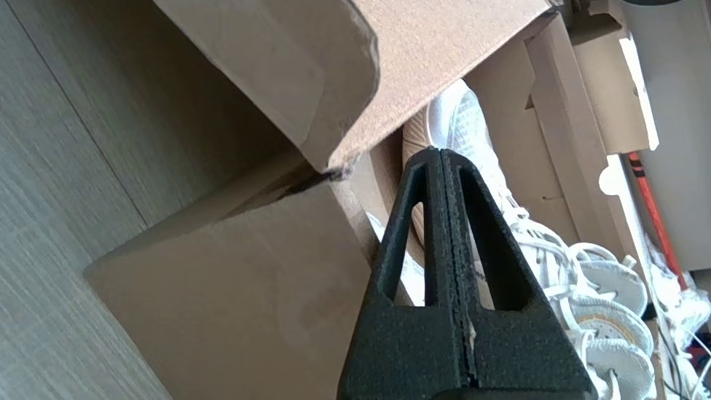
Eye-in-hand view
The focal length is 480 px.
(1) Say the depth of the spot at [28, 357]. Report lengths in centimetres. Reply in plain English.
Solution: The distance between the lens and the spot at [28, 357] is 15.3 cm.
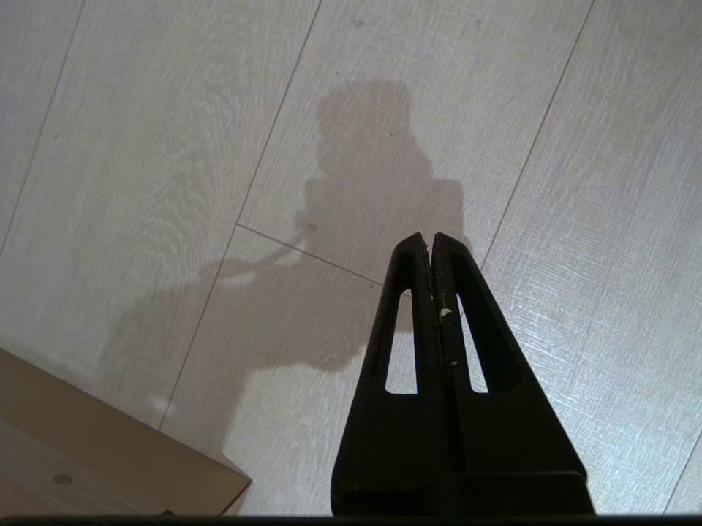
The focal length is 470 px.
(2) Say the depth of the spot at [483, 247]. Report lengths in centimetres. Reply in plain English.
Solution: The distance between the lens and the spot at [483, 247] is 35.8 cm.
